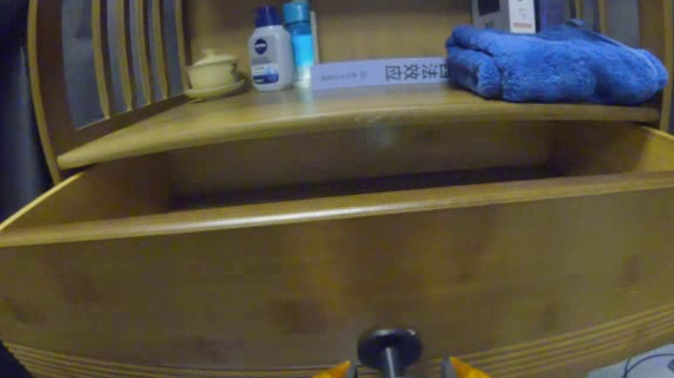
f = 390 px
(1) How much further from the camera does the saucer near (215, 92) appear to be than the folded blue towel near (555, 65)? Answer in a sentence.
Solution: The distance from the camera to the saucer near (215, 92) exceeds that to the folded blue towel near (555, 65) by 266 millimeters.
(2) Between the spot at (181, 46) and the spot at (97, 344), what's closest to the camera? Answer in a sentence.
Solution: Between the spot at (181, 46) and the spot at (97, 344), the one closer to the camera is the spot at (97, 344).
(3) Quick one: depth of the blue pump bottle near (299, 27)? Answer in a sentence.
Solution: The distance between the lens and the blue pump bottle near (299, 27) is 486 millimeters.
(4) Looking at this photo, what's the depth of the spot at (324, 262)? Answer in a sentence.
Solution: Looking through the camera, the spot at (324, 262) is about 139 millimeters away.
